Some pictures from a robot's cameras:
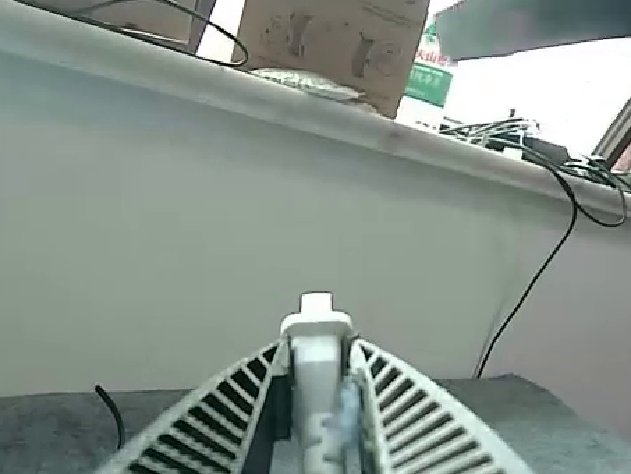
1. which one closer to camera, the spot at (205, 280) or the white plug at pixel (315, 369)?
The white plug at pixel (315, 369)
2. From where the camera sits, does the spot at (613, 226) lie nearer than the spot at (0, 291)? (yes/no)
No
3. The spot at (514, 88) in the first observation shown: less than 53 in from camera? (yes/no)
Yes
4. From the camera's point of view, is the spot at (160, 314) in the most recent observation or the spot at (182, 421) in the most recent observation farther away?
The spot at (160, 314) in the most recent observation
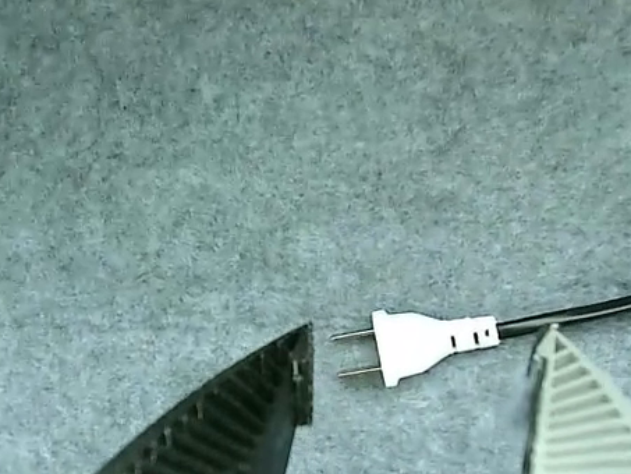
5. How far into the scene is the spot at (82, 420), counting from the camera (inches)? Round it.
9 in
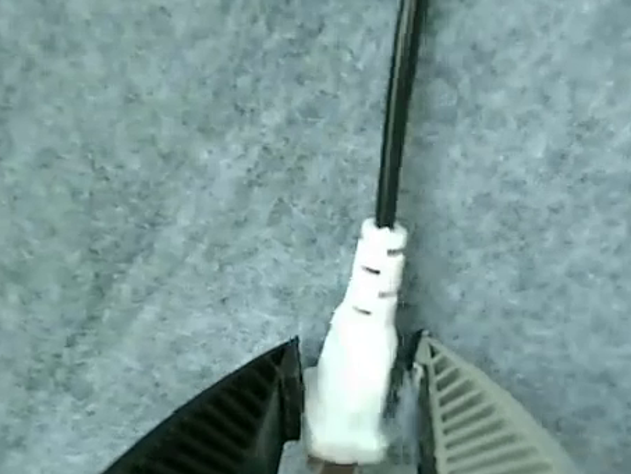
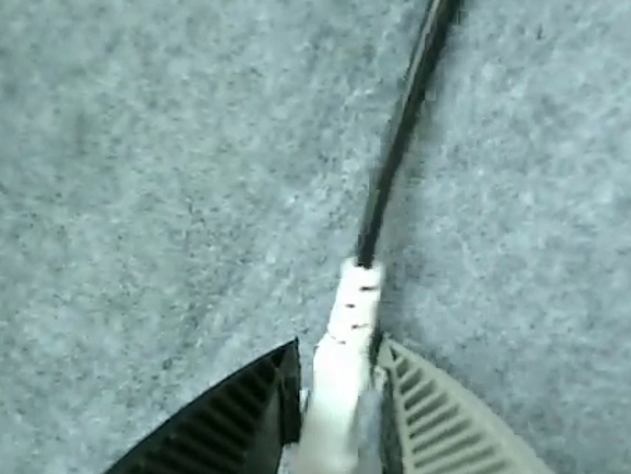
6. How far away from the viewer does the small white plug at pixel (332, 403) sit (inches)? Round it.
5 in
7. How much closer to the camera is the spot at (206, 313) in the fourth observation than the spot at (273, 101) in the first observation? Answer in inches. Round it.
13 in
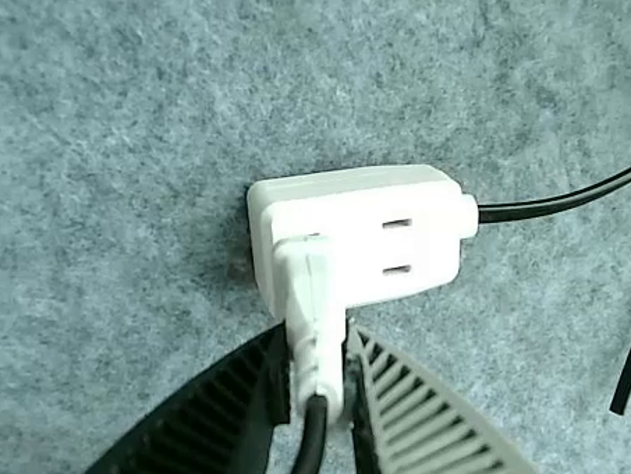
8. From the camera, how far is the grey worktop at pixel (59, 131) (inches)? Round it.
5 in
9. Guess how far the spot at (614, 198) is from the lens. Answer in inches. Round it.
8 in
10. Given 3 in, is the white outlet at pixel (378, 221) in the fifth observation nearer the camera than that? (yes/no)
No
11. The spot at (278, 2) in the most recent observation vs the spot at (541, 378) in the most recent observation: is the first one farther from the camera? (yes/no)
No
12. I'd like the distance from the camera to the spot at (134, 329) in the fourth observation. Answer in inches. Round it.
5 in
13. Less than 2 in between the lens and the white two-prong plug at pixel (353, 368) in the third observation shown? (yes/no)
No
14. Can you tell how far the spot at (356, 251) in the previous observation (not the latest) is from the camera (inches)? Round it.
5 in
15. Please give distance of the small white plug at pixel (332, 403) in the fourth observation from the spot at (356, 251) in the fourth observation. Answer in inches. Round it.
1 in
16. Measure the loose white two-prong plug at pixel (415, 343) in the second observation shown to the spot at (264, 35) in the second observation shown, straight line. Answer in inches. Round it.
4 in
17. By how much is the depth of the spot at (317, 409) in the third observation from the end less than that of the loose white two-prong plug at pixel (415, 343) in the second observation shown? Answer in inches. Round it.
3 in
